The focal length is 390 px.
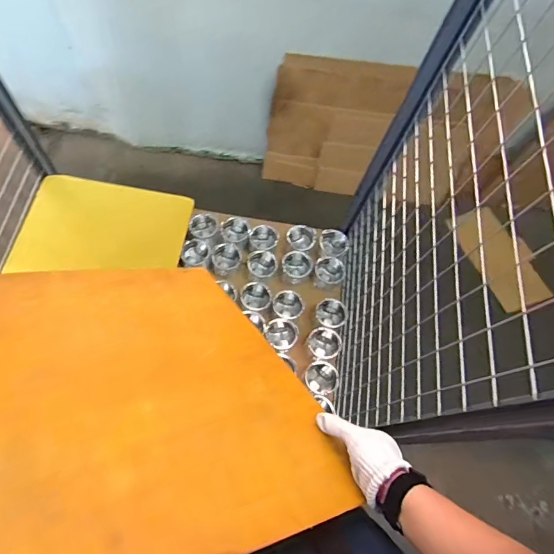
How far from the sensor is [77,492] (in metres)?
0.388

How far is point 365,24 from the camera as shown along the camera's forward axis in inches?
46.10

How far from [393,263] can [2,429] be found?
0.760 m

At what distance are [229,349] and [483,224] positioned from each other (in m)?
0.431

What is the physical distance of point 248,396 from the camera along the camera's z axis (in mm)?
609

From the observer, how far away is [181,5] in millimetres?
1242

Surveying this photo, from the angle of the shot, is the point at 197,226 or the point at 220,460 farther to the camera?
the point at 197,226

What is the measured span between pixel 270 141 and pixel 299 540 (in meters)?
1.386

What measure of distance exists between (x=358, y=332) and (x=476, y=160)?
0.529 meters

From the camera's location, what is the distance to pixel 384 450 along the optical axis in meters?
0.527

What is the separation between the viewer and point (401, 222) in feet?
2.867

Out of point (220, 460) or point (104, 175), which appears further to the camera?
point (104, 175)

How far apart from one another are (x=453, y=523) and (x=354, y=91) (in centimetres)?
125.3

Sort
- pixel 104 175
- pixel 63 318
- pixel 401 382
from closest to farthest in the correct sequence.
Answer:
pixel 63 318 < pixel 401 382 < pixel 104 175

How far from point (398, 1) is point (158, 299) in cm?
97.8

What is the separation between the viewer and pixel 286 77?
1356mm

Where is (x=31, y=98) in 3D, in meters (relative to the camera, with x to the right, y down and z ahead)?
(-0.951, -0.679, 1.408)

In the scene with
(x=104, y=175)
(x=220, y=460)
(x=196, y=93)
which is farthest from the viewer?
(x=104, y=175)

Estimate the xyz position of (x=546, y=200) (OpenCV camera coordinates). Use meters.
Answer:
(0.287, -0.080, 0.468)

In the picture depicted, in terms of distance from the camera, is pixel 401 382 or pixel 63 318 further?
pixel 401 382

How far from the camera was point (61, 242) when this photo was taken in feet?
4.233

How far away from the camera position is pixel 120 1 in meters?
1.195

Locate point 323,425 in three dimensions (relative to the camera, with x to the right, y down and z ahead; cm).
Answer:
(6.4, 22.4, 57.6)
